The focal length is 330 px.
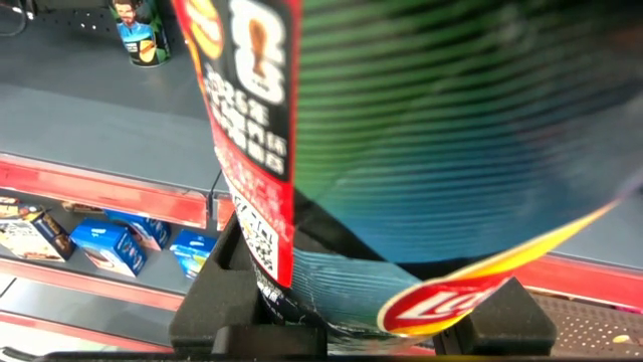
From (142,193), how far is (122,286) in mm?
417

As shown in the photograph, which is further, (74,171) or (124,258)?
(124,258)

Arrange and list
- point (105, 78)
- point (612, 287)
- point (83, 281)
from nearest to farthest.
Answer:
point (612, 287), point (105, 78), point (83, 281)

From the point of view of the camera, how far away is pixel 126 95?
1.587 ft

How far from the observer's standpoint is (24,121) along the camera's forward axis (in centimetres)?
45.2

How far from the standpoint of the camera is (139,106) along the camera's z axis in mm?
468

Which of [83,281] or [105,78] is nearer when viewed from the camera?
[105,78]

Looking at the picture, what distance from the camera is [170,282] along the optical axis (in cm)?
68.8

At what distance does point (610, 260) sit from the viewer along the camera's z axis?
1.126 ft

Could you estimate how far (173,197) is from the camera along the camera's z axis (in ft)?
1.24

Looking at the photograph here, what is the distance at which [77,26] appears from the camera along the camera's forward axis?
587mm

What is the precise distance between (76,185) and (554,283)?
56.9cm

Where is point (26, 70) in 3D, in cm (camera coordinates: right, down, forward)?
(-47.0, -17.6, 52.2)

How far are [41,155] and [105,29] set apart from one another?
0.28 metres

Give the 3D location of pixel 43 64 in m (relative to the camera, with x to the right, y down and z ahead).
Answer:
(-0.449, -0.188, 0.529)

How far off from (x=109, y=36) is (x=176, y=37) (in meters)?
0.13

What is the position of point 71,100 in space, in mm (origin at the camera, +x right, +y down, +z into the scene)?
(-365, -119, 479)

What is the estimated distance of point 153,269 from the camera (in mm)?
702

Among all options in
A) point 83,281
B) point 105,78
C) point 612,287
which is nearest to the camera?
point 612,287

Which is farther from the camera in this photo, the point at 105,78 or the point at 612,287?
the point at 105,78

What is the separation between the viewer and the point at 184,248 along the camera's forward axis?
0.61m

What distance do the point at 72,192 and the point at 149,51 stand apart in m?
0.25

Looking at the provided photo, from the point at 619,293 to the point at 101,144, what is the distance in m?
0.63
